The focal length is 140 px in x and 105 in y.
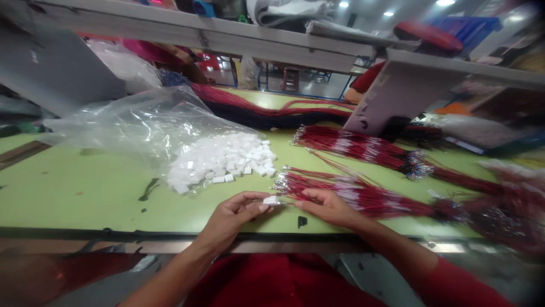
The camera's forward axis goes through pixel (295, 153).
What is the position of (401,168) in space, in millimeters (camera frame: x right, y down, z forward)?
(363, 69, 461)

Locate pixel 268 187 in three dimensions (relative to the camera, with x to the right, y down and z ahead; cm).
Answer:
(-7.2, 12.1, 36.2)

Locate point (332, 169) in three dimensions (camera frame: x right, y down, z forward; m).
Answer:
(0.123, 0.070, 0.441)

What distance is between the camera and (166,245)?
0.257 meters

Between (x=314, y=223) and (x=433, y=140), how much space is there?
0.786 m

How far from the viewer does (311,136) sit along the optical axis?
0.528 m

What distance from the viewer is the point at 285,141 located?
0.514 m

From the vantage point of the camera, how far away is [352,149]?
490 millimetres

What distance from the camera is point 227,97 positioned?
727mm

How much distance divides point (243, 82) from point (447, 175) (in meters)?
2.368

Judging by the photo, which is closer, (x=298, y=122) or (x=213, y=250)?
(x=213, y=250)

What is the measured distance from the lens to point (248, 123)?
57.1 cm

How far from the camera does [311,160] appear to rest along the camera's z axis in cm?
46.4

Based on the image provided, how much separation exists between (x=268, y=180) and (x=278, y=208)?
0.326 ft

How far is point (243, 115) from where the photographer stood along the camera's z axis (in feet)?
1.903

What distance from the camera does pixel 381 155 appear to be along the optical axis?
0.478 metres

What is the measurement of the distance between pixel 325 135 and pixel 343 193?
0.979 ft

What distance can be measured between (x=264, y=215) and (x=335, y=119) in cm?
58.5

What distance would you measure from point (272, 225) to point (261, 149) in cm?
27.8
